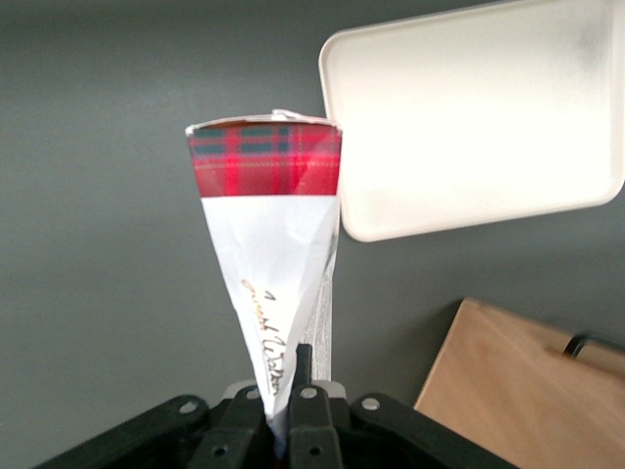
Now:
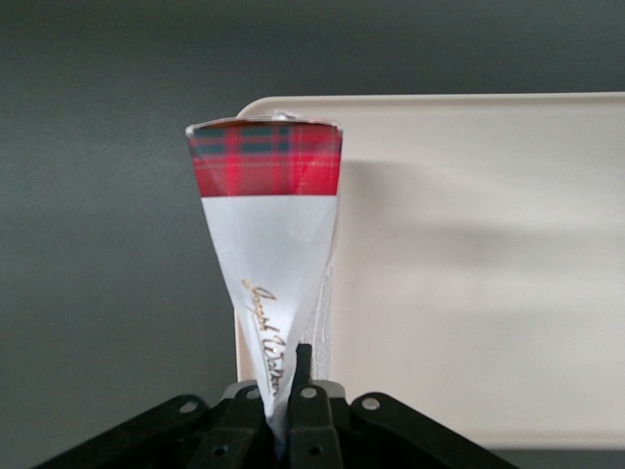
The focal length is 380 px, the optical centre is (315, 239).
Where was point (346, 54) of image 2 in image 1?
[379, 0]
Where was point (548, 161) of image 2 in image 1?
[503, 45]
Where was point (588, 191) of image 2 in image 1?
[528, 59]
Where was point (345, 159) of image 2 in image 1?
[385, 63]
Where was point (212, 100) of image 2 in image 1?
[305, 40]
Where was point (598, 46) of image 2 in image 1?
out of view
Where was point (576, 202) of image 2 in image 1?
[523, 67]
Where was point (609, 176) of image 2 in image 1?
[540, 48]
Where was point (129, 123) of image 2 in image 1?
[258, 62]
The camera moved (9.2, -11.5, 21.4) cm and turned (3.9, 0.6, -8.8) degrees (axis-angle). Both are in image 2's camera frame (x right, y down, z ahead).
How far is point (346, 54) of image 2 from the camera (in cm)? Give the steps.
In image 1: (379, 0)
Lens distortion: small
With the camera's turn undone = (379, 0) rotated by (-3.9, -0.6, 8.8) degrees = (405, 47)
Parallax in x = 405 - 346 = 59 px
Pixels from centre = 405 - 315 = 90 px
Depth = (focal length * move right - pixels from centre * move ahead) / parallax = (380 * 9.2 - 90 * 21.4) / 59 = (3496 - 1926) / 59 = 1570 / 59 = 26.6 cm
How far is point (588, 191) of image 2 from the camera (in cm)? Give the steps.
In image 1: (528, 59)
Lens distortion: small
With the camera's turn undone = (528, 59) rotated by (-3.9, -0.6, 8.8) degrees = (540, 123)
Parallax in y = 123 - 191 = -68 px
Pixels from centre = 123 - 239 = -116 px
Depth = (focal length * move down - pixels from centre * move ahead) / parallax = (380 * (-11.5) - (-116) * 21.4) / (-68) = (-4370 - (-2482.4)) / (-68) = -1887.6 / (-68) = 27.8 cm
